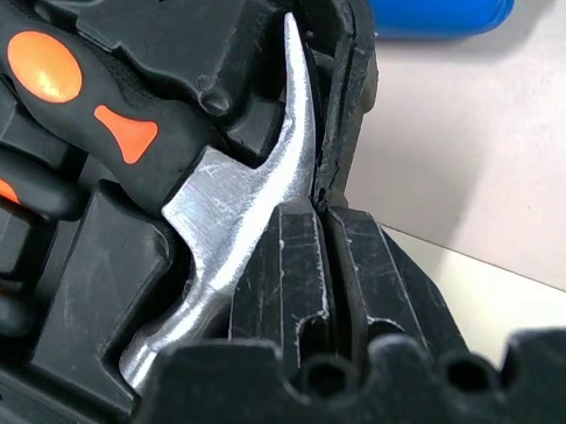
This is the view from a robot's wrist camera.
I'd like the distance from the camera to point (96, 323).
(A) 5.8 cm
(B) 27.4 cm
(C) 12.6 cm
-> (C)
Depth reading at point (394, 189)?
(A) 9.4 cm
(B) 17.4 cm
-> (B)
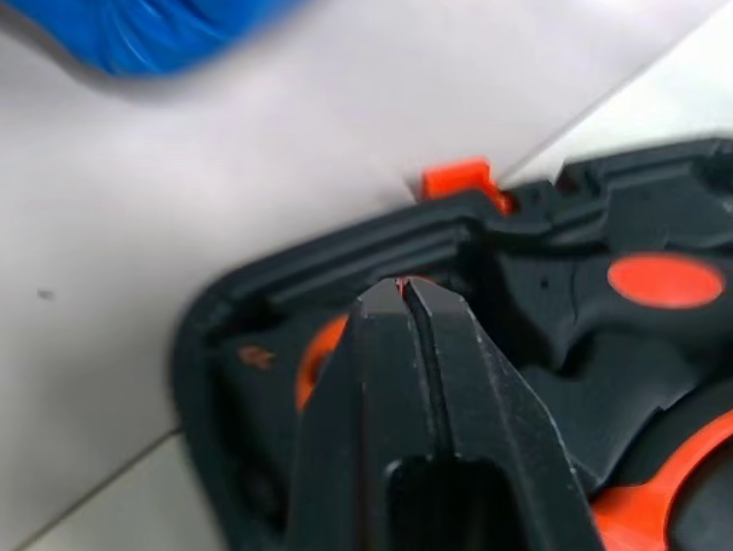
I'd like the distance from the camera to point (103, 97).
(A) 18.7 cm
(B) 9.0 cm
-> (A)
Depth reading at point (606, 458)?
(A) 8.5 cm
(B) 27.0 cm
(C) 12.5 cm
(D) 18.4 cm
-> (C)
